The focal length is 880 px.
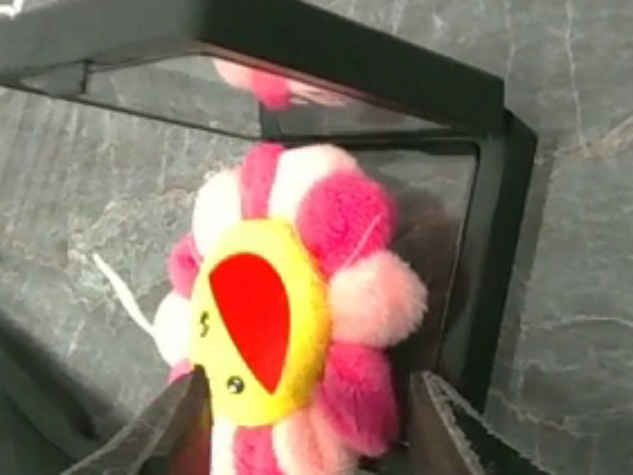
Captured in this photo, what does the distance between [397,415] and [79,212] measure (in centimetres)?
15.4

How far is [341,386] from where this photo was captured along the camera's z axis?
0.16 metres

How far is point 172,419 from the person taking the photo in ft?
0.40

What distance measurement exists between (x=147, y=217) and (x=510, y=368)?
0.422 ft

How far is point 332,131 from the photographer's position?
17.6 centimetres

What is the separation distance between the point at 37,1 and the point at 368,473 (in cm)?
24.5

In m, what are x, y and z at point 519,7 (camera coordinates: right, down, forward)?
(0.040, -0.045, 0.174)

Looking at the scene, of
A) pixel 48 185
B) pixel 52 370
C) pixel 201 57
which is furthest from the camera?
pixel 48 185

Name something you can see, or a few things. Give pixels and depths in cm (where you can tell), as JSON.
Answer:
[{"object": "box", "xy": [260, 93]}, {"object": "brooch", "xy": [282, 323], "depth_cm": 15.9}]

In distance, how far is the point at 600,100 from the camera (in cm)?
15.6

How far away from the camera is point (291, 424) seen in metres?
0.16

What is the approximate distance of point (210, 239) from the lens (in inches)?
7.09

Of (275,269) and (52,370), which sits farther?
(52,370)

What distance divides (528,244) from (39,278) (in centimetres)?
18.1

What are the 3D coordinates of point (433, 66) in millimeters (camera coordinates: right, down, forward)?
(19, -27, 142)

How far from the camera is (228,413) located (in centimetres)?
16.8

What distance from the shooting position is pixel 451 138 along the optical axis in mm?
160

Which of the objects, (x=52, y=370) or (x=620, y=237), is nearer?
(x=620, y=237)
